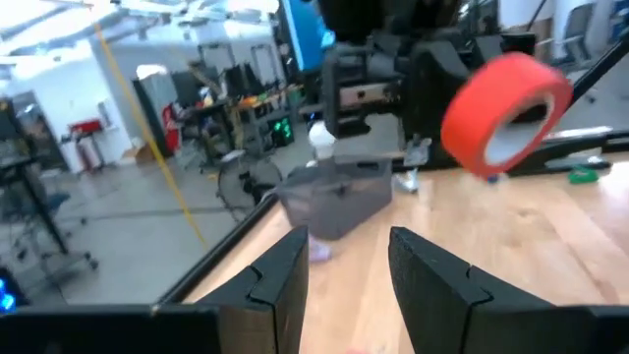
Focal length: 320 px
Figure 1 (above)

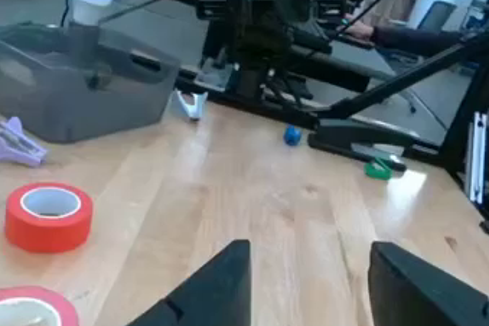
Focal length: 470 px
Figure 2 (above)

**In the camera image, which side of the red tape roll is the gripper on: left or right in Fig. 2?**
right

